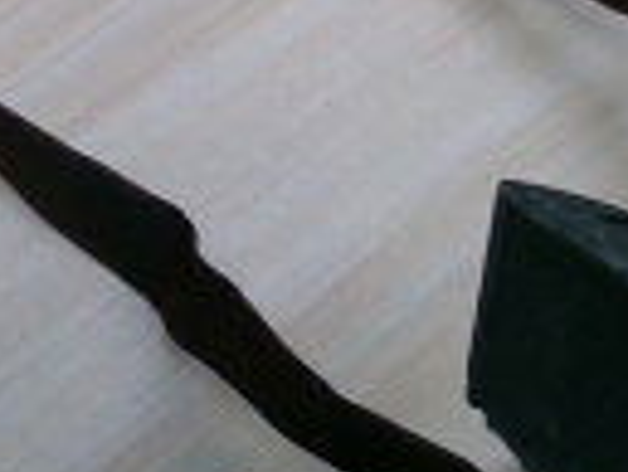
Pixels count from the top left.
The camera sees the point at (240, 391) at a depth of 150 mm.
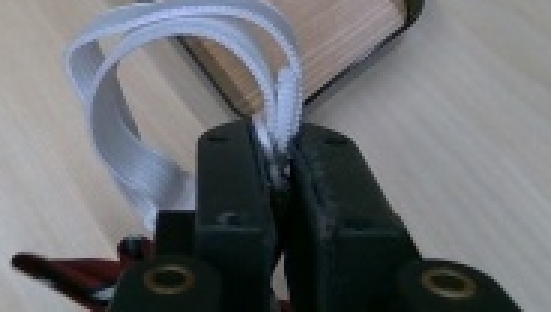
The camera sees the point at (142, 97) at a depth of 298 mm.
